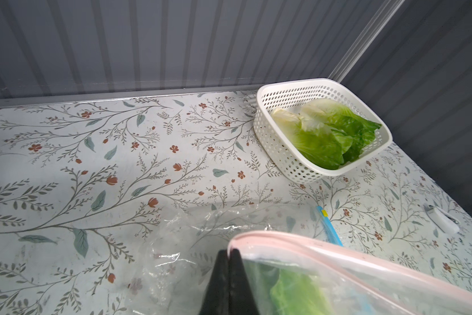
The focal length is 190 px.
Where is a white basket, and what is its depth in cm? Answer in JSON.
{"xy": [287, 95], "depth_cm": 51.2}
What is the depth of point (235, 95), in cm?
53.7
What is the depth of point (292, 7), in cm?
48.3
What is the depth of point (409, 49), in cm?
60.3
